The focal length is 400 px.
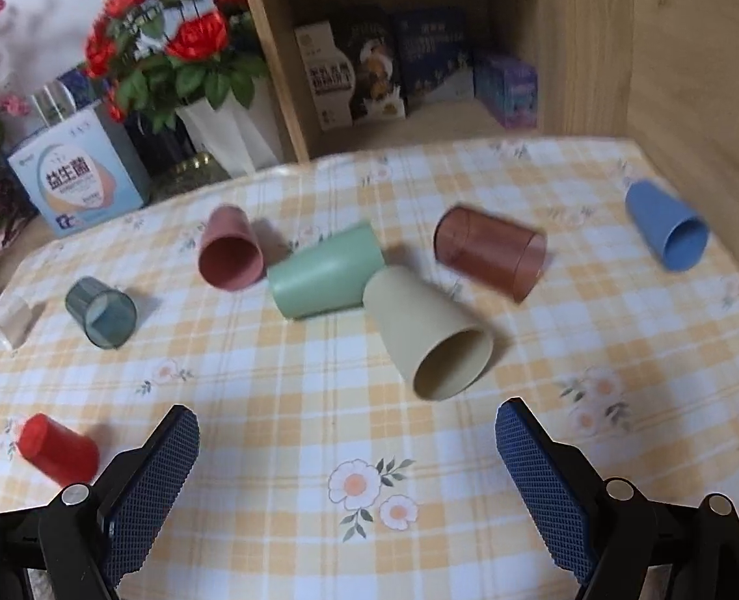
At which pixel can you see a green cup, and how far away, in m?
(328,279), 0.352 m

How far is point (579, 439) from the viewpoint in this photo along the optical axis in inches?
10.32

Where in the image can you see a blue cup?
(666, 233)

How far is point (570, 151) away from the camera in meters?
0.53

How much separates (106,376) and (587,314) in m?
0.50

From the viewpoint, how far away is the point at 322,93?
0.69m

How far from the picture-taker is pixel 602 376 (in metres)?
0.29

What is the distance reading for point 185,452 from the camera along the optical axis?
0.322 ft

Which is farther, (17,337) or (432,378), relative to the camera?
(17,337)

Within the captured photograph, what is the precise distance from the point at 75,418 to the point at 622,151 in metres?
0.83

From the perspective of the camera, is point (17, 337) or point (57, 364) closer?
point (57, 364)

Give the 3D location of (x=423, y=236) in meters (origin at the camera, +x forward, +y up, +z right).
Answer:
(0.447, 0.071, 0.061)

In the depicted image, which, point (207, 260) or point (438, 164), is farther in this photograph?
point (438, 164)

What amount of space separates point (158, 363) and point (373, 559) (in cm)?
29.0

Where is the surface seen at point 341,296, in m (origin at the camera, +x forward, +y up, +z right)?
(0.361, 0.004, -0.025)

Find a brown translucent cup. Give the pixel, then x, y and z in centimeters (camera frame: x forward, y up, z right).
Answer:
(490, 253), at (33.9, 4.1, 10.6)

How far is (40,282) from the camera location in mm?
550

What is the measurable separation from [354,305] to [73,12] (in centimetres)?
99.3

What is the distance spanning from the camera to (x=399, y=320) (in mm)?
296

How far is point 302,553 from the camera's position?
9.36 inches

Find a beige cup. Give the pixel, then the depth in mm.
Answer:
(432, 340), 266 mm
